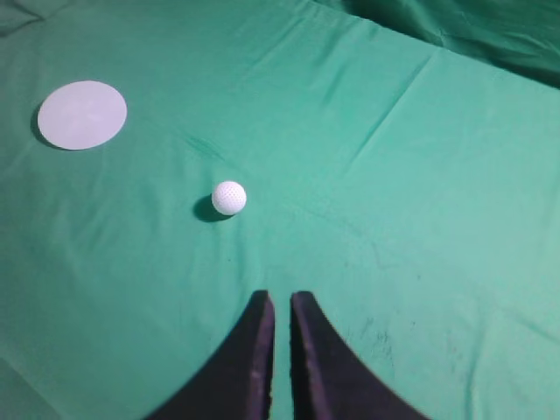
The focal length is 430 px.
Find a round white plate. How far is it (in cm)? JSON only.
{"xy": [82, 114], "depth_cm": 62.0}
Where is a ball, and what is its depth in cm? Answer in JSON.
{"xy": [228, 196], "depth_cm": 49.4}
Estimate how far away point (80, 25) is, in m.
0.75
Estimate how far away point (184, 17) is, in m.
0.76
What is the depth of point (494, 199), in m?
0.52
